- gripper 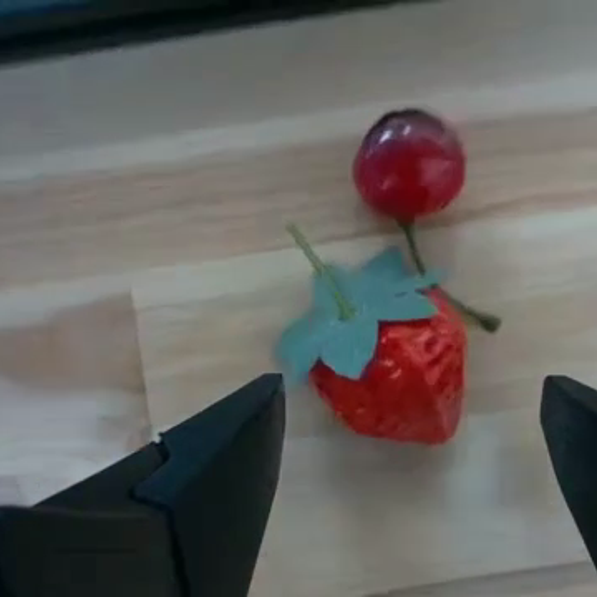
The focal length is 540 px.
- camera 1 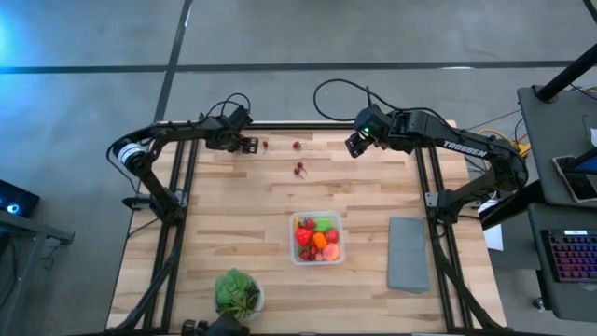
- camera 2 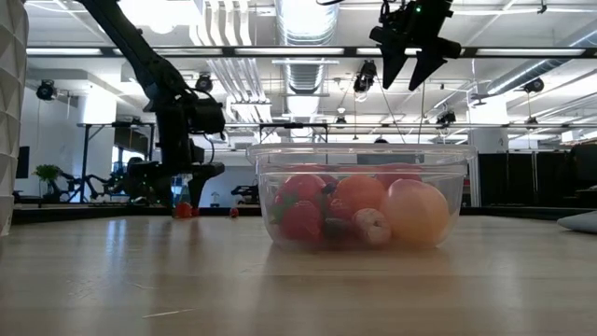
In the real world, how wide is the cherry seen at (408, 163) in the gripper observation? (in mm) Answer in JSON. {"result_mm": 23}
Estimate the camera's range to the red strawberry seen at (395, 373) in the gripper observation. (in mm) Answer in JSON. {"result_mm": 98}
